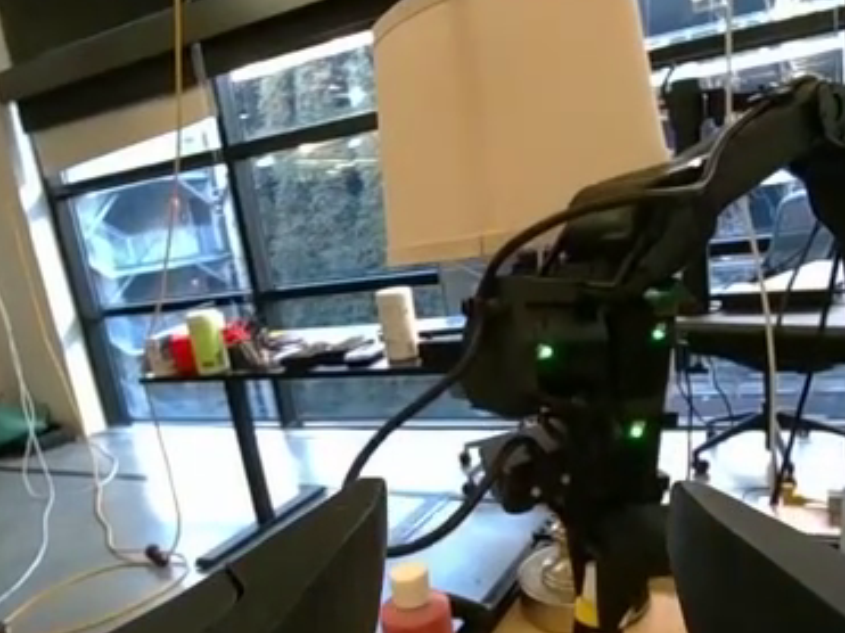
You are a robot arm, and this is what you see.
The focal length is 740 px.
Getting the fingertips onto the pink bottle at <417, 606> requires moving 38 millimeters to the left, 258 millimeters down and 322 millimeters forward.
